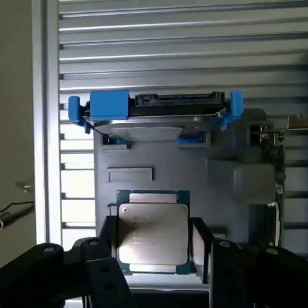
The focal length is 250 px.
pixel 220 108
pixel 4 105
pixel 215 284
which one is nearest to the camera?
pixel 215 284

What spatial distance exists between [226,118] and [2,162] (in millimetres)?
1295

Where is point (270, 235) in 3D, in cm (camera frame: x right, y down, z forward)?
(11.2, 7.9, 25.1)

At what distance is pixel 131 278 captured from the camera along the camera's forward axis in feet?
1.054

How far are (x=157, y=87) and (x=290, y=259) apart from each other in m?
0.270

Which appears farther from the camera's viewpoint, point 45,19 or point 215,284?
point 45,19

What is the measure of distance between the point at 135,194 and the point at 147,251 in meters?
0.032

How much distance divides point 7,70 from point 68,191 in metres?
1.157

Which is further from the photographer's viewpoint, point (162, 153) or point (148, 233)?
point (162, 153)

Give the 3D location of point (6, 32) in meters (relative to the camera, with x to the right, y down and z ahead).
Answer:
(-0.733, -0.607, 1.198)

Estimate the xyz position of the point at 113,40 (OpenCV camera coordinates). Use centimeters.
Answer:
(-5.3, -14.9, 32.8)

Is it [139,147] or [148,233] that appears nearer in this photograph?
[148,233]

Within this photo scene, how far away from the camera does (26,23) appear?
119.7cm

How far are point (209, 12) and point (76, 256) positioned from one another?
0.333 meters

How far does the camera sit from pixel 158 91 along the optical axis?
12.97 inches

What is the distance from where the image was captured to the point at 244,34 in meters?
0.327

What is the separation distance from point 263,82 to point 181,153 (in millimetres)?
137

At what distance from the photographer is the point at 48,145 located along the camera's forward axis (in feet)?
1.092

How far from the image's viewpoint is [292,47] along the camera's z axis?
326mm

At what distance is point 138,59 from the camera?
0.329 metres

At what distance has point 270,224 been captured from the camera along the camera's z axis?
0.250m

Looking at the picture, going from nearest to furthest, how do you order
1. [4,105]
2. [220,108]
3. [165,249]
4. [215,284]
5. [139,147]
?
1. [215,284]
2. [165,249]
3. [220,108]
4. [139,147]
5. [4,105]

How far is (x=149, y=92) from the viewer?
1.081 feet
